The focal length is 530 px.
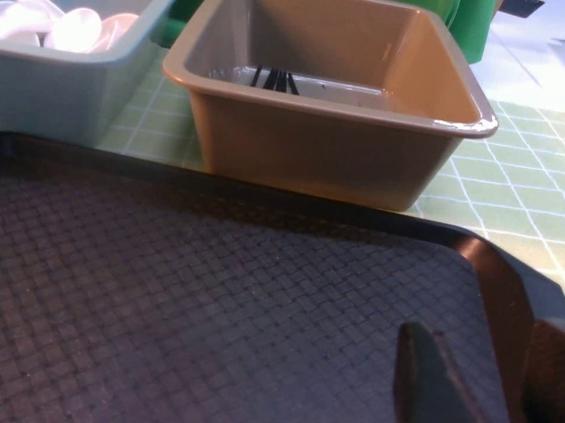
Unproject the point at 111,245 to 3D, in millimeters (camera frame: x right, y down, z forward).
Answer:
(-110, 22, 345)

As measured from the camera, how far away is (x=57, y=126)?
1.343ft

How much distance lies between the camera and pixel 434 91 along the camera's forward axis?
1.569 feet

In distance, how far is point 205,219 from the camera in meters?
0.381

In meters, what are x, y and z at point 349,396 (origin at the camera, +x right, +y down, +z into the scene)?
(0.035, 0.097, 0.277)

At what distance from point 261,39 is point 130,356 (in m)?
0.432

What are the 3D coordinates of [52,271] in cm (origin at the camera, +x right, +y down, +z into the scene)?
(-13.6, 3.6, 31.9)

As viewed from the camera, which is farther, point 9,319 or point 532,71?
point 532,71

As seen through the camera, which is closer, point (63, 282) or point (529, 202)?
point (63, 282)

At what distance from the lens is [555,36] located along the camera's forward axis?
970 millimetres

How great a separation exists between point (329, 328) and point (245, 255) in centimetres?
7.8

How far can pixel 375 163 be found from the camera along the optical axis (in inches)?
15.34

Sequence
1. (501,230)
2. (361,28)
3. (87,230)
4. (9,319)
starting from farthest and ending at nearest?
(361,28)
(501,230)
(87,230)
(9,319)

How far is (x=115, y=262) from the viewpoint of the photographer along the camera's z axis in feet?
1.090

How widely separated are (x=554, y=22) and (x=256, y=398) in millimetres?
1065

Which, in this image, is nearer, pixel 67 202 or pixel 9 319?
pixel 9 319

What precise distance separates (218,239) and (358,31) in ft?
1.121

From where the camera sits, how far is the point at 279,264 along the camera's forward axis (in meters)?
0.353

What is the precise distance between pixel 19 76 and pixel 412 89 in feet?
1.180

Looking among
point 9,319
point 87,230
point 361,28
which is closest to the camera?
point 9,319

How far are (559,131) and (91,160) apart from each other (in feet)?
1.644

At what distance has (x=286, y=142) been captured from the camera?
383 mm

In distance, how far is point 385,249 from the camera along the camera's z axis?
0.381 m
